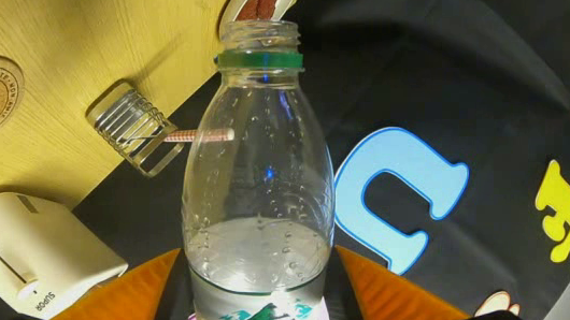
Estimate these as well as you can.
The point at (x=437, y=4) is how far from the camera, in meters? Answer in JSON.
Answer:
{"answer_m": 0.866}
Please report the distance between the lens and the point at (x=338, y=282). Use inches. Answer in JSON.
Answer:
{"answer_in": 4.9}
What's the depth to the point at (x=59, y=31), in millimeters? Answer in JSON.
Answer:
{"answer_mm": 241}
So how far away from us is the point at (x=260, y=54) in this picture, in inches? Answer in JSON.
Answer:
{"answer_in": 4.2}
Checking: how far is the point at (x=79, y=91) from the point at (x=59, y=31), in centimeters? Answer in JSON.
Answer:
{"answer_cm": 10.6}
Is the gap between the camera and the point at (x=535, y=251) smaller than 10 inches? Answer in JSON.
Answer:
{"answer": false}
